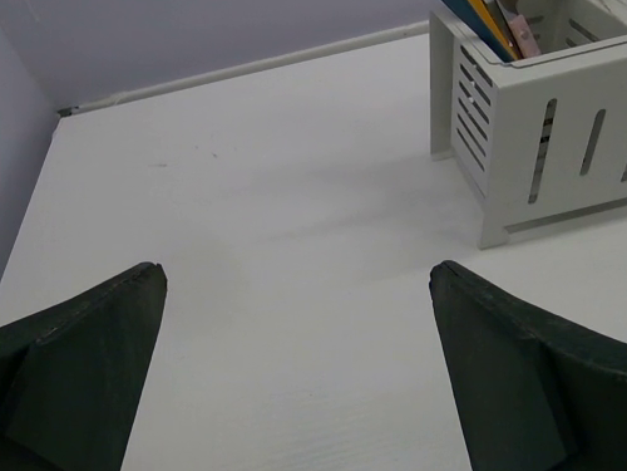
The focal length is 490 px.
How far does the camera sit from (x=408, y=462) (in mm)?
257

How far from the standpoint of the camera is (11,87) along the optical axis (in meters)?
0.522

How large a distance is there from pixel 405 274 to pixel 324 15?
0.368 meters

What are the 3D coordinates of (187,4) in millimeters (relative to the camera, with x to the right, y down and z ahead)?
(-140, -256, 534)

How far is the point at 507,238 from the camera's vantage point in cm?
33.1

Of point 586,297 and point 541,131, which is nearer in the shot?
point 541,131

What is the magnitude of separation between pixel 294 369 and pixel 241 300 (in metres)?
0.067

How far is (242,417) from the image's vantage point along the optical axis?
0.947ft

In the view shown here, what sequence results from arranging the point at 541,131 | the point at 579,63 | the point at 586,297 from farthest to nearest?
the point at 586,297
the point at 541,131
the point at 579,63

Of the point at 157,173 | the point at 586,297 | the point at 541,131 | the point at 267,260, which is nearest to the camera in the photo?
the point at 541,131

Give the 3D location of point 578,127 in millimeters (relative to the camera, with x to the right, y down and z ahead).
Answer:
(149, -61, 271)

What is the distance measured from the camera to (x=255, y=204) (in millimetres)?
407

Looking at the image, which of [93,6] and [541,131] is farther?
[93,6]

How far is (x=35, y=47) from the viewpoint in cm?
54.3

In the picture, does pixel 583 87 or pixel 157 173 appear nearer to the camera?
pixel 583 87

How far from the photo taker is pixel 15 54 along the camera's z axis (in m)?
0.542

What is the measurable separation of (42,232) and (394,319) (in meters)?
0.317

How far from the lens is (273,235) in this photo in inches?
14.97

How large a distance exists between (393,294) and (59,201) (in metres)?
0.325

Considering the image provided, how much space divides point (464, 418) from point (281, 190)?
0.308 m

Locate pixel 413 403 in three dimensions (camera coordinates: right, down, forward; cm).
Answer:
(5.6, 9.4, 27.6)

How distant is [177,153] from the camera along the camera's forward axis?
0.474 metres

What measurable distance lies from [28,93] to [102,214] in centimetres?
23.4
